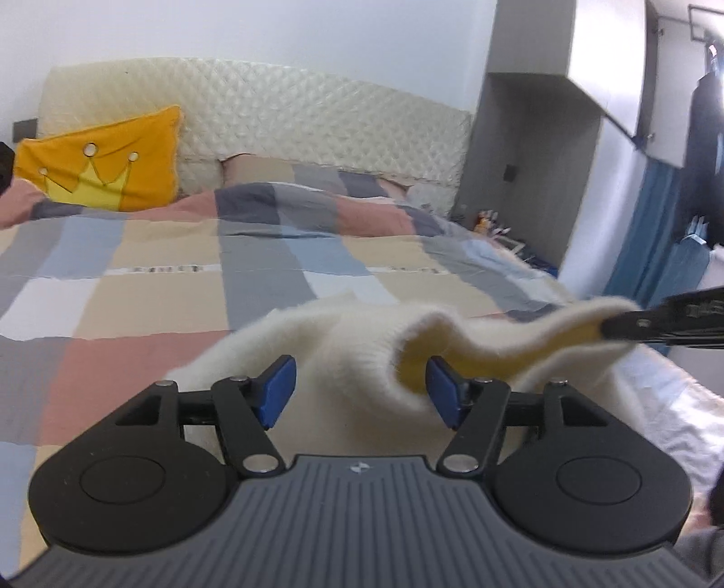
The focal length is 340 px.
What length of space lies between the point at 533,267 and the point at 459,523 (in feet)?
5.292

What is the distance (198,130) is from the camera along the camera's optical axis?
100.2 centimetres

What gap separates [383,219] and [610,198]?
134.8 centimetres

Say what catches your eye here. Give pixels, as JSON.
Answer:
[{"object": "sweater", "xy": [353, 344]}]

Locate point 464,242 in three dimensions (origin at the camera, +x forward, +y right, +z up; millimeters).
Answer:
(1116, 342, 144)

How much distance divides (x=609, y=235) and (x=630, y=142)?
1.844 ft

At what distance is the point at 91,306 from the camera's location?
0.421 meters

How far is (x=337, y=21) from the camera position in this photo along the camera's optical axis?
1.063 metres

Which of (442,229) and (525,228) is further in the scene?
(525,228)

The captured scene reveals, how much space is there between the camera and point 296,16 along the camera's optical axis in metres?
0.999

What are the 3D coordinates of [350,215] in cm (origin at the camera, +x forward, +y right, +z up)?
(96.8, -3.9, 19.9)

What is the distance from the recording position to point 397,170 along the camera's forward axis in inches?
53.60

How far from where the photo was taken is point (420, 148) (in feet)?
4.490

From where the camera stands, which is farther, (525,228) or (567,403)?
(525,228)

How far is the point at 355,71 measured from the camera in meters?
1.194

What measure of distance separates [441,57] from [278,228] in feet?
3.775

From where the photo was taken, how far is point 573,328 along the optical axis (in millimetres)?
186

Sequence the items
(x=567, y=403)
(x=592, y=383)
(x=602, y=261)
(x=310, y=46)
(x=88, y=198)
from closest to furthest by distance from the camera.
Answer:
(x=567, y=403), (x=592, y=383), (x=88, y=198), (x=310, y=46), (x=602, y=261)
